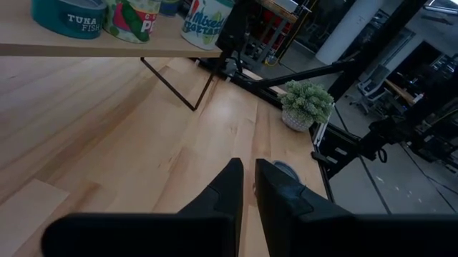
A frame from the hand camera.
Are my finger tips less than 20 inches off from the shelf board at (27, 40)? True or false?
true
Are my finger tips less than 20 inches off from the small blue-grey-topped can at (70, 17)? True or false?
true
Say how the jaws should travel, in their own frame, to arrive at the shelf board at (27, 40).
7.5 inches left; 2.4 inches up; 4.8 inches forward
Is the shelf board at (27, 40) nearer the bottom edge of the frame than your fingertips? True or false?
false
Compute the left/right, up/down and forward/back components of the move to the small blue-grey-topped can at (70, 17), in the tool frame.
6.7 inches left; 3.3 inches up; 6.1 inches forward
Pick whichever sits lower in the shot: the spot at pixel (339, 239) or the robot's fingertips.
the spot at pixel (339, 239)
